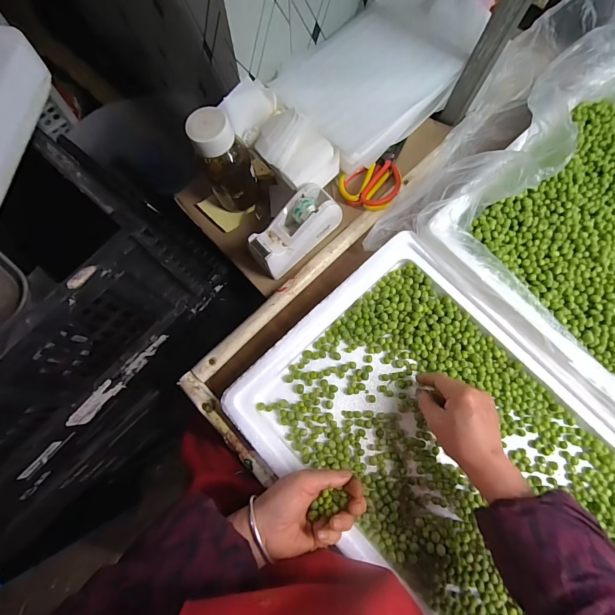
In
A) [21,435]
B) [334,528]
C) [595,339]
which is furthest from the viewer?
[595,339]

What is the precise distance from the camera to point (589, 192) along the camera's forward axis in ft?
1.772

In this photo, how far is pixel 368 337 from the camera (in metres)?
0.481

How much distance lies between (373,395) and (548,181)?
41.9cm

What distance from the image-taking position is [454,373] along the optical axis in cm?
46.3

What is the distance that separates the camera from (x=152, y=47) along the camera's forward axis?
25.28 inches

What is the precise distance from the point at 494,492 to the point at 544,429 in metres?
0.181

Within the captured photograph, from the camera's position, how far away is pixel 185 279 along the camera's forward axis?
1.399ft

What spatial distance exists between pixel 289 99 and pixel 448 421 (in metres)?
0.470

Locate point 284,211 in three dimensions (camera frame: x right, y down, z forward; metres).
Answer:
(-0.032, -0.135, 0.484)

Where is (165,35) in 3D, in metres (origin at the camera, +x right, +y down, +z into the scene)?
(-0.231, -0.444, 0.560)

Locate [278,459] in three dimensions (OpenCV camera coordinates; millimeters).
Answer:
(-36, 187, 422)

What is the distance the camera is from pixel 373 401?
0.460m

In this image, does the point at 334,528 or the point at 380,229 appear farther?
the point at 380,229

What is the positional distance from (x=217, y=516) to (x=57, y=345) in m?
0.233

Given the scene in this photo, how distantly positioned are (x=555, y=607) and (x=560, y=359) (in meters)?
0.273

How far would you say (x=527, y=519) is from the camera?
0.988ft

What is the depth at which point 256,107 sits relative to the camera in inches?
19.09

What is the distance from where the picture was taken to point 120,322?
399mm

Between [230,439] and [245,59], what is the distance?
505mm

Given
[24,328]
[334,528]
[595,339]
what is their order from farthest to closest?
[595,339] → [334,528] → [24,328]

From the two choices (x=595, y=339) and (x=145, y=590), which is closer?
(x=145, y=590)
